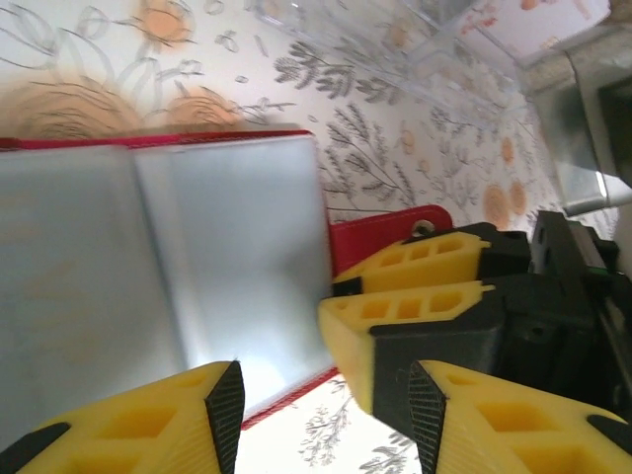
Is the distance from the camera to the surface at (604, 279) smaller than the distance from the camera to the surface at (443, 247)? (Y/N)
Y

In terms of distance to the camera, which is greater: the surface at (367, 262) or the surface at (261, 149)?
The surface at (367, 262).

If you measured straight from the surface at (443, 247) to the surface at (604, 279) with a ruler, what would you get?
Estimated: 5.4 centimetres.

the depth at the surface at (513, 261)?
Roughly 13.5 centimetres.

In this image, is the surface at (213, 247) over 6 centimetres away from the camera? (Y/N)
Y

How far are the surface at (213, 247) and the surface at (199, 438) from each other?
Best guess: 6.8 centimetres.

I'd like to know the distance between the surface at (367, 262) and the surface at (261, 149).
The distance is about 6.4 centimetres.

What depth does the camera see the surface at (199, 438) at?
Looks like 6.6 centimetres.

